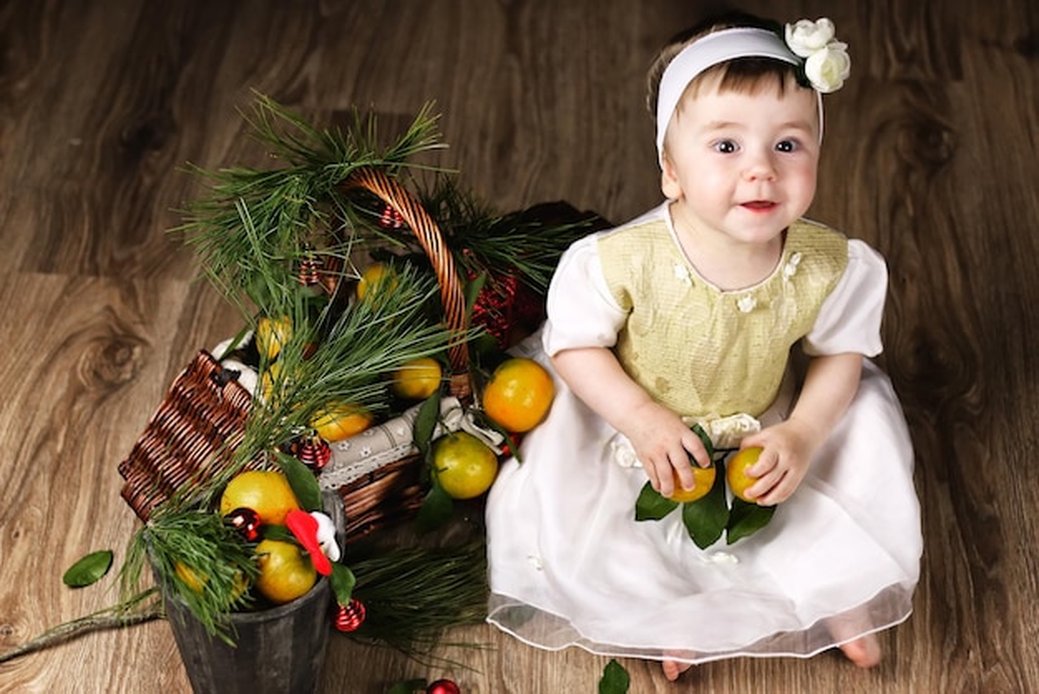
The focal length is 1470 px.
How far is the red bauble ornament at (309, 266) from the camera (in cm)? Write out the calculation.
Opposite edges: (310, 251), (310, 286)
True size: about 3.9 cm
Size in pixels = 286 - 251 = 35 px
Depth = focal length * true size / size in pixels = 1470 * 3.9 / 35 = 163.8 cm
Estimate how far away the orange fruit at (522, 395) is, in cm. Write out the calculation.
Opposite edges: (518, 357), (518, 433)
True size: about 8.4 cm
Size in pixels = 433 - 357 = 76 px
Depth = focal length * true size / size in pixels = 1470 * 8.4 / 76 = 162.5 cm
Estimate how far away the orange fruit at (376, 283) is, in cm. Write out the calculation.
Opposite edges: (356, 289), (395, 271)
True size: about 4.7 cm
Size in pixels = sqrt((395 - 356)^2 + (289 - 271)^2) = 43 px
Depth = focal length * true size / size in pixels = 1470 * 4.7 / 43 = 160.7 cm
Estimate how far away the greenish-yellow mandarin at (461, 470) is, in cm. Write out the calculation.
Opposite edges: (464, 431), (464, 500)
True size: about 7.6 cm
Size in pixels = 500 - 431 = 69 px
Depth = focal length * true size / size in pixels = 1470 * 7.6 / 69 = 161.9 cm
